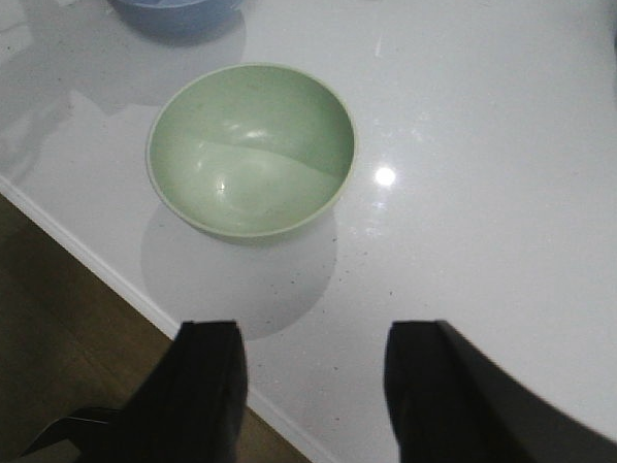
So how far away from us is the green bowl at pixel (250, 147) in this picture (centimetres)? 38.0
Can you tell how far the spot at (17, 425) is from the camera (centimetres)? 102.2
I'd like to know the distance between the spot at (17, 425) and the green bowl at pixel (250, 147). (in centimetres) 95.0
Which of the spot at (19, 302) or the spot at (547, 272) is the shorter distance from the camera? spot at (547, 272)
